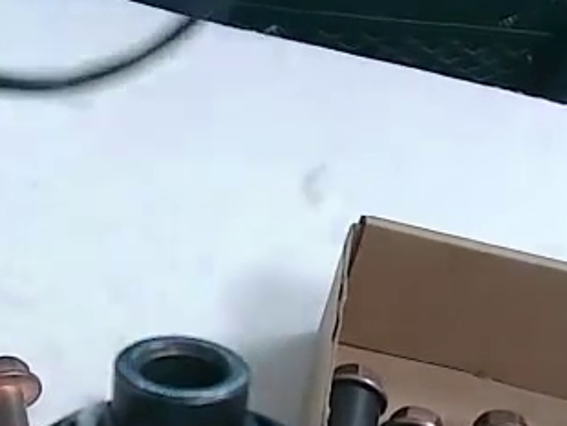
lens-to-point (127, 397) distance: 11 cm
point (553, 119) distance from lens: 41 cm
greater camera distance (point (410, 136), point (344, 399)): point (410, 136)
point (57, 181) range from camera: 30 cm
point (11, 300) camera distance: 25 cm
